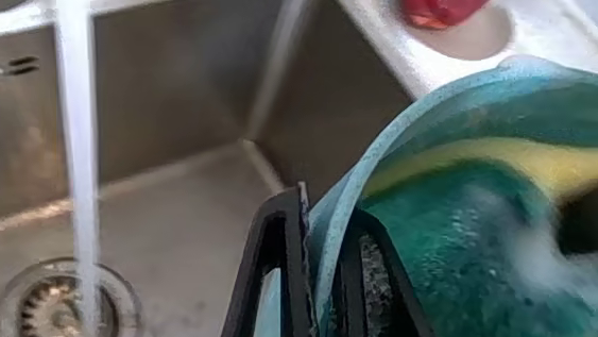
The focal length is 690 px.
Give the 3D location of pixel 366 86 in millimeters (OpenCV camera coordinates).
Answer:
(53, -63, 564)

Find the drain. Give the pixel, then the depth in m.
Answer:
(64, 323), 0.574 m

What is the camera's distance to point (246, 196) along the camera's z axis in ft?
2.281

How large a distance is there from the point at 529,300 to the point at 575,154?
0.118 ft

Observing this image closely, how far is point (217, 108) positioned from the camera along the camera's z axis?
639mm

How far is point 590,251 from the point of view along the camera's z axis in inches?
6.59

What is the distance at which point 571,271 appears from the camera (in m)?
0.171

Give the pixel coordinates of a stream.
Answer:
(75, 120)

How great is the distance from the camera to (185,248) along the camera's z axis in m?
0.654

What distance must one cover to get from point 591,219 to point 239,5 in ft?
1.423

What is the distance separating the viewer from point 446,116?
15.0cm

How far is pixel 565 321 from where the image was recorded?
170 millimetres

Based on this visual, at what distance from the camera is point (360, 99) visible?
0.575m

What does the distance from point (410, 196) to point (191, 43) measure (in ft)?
1.374

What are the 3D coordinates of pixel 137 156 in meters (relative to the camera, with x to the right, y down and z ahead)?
(-0.146, -0.010, 0.623)
